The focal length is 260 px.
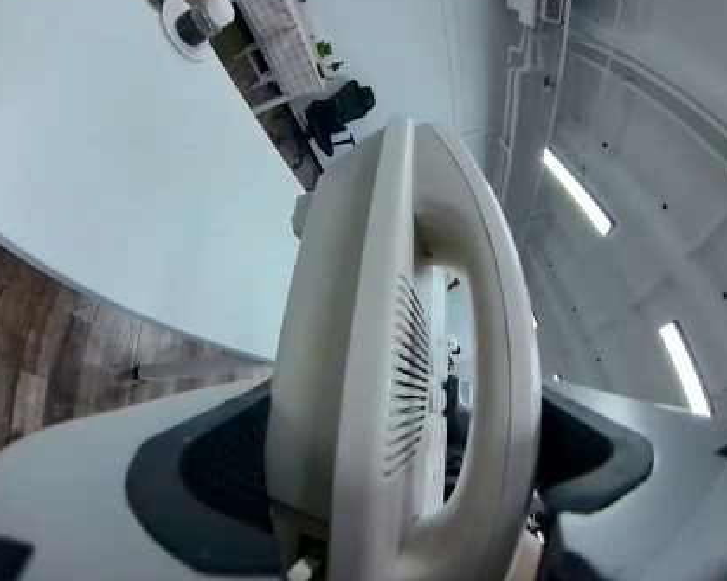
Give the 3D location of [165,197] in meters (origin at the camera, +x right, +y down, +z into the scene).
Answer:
(-0.279, -0.119, 0.315)

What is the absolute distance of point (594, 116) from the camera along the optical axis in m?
1.781

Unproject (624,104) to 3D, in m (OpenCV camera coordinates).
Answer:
(2.432, -1.740, 1.363)

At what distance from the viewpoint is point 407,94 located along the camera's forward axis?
2.464 metres

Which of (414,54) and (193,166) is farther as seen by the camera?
(414,54)

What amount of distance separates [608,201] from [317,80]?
126.50 inches

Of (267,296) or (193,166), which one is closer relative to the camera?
(193,166)

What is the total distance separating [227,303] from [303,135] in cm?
276.5

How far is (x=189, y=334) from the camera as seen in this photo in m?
0.330

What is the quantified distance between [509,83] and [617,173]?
155.4cm

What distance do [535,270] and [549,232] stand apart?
3.275 feet

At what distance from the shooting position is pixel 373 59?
2090 mm

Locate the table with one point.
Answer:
(59, 185)

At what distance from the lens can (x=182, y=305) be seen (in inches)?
12.90

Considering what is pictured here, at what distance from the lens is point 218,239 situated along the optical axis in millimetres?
429

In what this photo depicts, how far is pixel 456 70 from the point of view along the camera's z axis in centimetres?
218.7

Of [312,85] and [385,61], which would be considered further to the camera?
[385,61]

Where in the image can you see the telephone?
(397, 377)

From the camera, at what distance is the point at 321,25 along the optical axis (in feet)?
5.695
